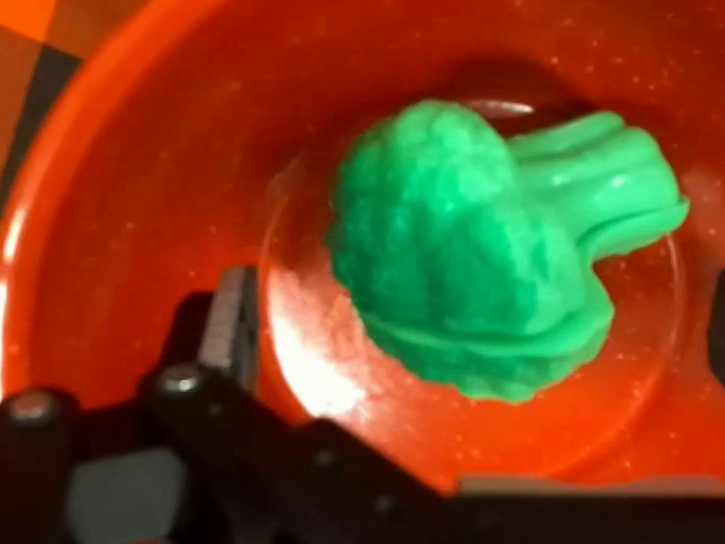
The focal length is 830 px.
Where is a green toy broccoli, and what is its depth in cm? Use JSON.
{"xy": [482, 216], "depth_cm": 12.4}
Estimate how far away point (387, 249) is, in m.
0.134
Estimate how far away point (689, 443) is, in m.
0.167
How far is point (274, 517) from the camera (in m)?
0.091
